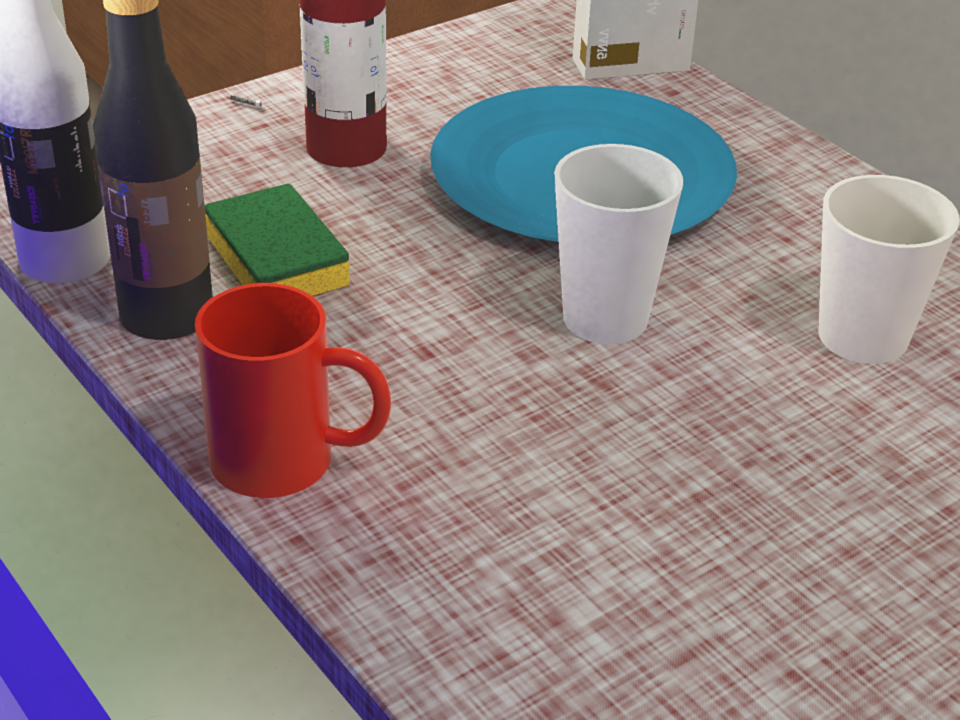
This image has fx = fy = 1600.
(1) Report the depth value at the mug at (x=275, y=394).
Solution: 84.9 centimeters, roughly.
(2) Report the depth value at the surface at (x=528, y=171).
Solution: 116.7 centimeters, roughly.
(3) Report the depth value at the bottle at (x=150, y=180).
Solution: 93.2 centimeters, roughly.
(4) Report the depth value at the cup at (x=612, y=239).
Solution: 95.3 centimeters, roughly.
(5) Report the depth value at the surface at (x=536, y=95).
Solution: 123.6 centimeters, roughly.
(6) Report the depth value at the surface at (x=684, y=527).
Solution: 88.3 centimeters, roughly.
